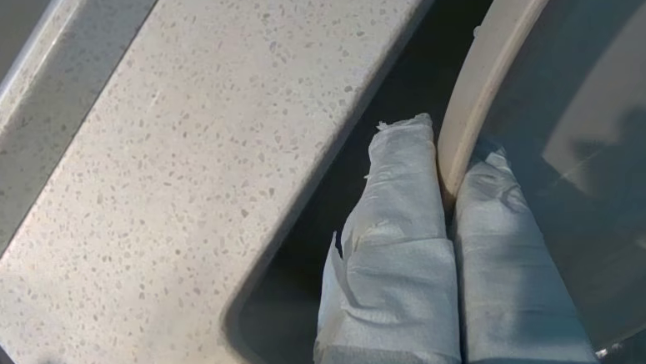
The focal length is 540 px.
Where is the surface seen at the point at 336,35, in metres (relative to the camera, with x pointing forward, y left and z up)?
(0.285, -0.008, 0.078)

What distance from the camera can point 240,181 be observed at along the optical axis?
0.965ft

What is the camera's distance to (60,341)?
33.0cm

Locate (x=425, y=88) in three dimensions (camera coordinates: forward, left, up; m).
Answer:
(0.330, -0.065, 0.058)

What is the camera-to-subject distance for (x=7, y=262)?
0.36 m

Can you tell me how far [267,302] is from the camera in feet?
1.04

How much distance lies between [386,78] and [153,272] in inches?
6.61

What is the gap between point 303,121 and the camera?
0.28 m

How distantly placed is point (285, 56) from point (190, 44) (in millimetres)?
65

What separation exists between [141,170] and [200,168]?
0.135 ft

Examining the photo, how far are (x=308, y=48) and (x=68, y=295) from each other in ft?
0.66

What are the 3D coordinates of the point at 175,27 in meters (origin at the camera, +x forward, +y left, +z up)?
(0.330, 0.087, 0.092)

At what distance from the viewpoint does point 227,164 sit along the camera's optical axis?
11.80 inches

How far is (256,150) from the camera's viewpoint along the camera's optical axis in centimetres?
29.3

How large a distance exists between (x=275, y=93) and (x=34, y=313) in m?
0.20

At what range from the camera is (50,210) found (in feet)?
1.15

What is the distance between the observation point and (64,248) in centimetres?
34.1

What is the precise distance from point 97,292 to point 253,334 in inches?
3.78
